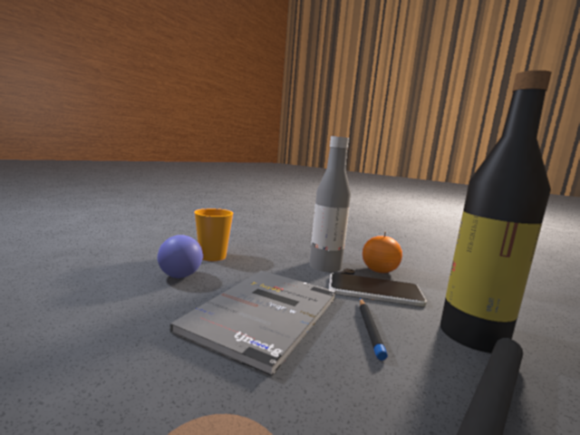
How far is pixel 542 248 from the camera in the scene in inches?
32.84

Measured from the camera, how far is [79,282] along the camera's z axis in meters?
0.44

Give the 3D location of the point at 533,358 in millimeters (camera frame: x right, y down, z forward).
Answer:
(271, 157, 348)

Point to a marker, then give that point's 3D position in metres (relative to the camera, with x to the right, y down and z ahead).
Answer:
(372, 332), at (0.094, 0.130, 0.353)

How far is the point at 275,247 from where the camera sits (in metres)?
0.66

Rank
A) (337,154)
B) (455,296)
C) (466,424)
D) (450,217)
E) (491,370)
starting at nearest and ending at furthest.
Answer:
(466,424) < (491,370) < (455,296) < (337,154) < (450,217)

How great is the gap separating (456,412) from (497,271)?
15.1 cm

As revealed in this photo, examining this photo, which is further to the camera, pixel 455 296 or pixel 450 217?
pixel 450 217

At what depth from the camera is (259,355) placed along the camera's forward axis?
0.30 m

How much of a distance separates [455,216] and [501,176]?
1.01 m

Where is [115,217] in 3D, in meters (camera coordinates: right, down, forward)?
(-0.440, 0.001, 0.788)

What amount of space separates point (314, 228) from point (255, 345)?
0.897 feet

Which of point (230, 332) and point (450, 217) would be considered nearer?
point (230, 332)

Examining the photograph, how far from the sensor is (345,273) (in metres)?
0.55

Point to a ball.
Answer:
(179, 256)

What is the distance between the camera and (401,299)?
1.475ft

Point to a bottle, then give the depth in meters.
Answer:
(331, 211), 0.525 meters

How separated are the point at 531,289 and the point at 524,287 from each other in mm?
269

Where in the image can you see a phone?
(377, 289)

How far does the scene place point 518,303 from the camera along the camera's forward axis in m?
0.34

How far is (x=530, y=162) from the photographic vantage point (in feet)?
1.04
